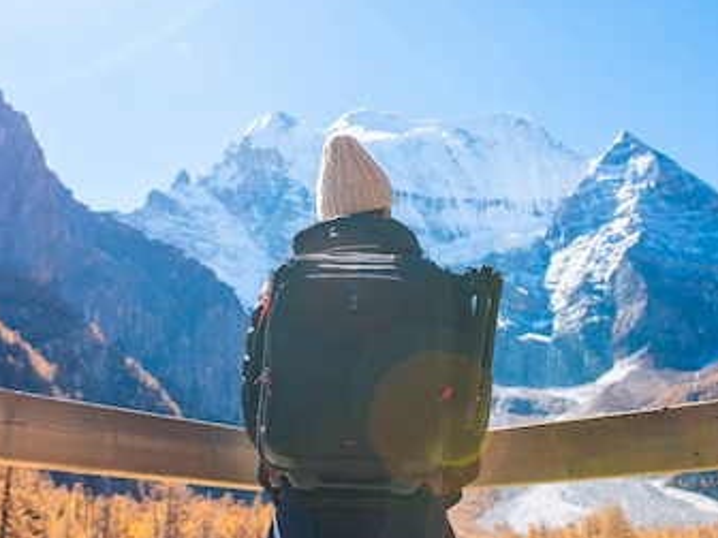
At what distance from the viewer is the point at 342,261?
1876 millimetres

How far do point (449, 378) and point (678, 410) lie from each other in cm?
122

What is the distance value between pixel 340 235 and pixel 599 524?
77372 mm

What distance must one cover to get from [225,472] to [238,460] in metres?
0.09

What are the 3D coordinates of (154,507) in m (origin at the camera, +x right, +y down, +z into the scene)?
(-17.25, 20.03, 70.99)

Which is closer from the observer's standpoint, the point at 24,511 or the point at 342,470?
the point at 342,470

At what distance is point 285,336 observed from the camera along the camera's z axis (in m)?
1.81

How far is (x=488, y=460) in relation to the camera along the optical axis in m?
3.11

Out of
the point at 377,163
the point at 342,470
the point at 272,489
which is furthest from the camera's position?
the point at 377,163

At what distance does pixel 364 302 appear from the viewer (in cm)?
179

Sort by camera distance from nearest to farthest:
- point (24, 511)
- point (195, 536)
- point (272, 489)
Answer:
point (272, 489) < point (24, 511) < point (195, 536)

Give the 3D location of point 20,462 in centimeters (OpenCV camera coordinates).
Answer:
(-103, 59, 252)

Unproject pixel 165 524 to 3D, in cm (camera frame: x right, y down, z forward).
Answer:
(-1375, 1804, 5981)

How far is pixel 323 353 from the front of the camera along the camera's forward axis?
1781 mm

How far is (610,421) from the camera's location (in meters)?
2.84

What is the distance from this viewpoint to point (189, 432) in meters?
2.96

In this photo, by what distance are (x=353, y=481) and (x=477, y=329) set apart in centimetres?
42

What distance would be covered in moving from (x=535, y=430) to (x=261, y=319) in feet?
4.50

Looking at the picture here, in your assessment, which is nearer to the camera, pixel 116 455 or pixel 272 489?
pixel 272 489

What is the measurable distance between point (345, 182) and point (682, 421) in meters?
1.28

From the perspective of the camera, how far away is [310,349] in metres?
1.79

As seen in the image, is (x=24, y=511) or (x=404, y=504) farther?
(x=24, y=511)

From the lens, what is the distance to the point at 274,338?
1.81 meters
